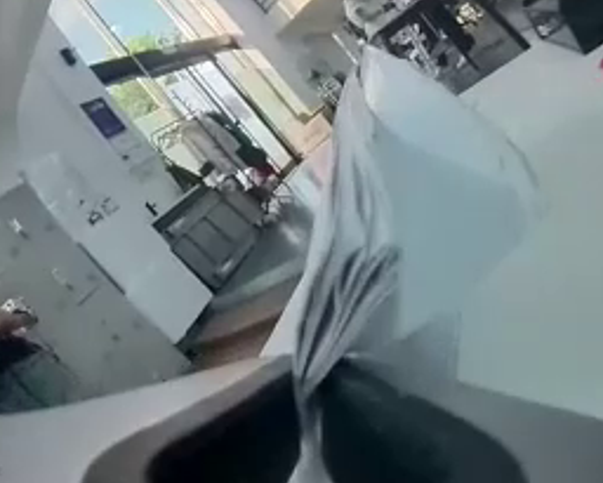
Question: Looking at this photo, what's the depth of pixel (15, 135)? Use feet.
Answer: 7.8 ft.

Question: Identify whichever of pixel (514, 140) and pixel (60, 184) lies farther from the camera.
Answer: Pixel (60, 184).

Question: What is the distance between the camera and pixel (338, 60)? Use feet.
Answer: 17.9 ft.

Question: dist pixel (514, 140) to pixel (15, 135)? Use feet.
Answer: 11.0 ft.

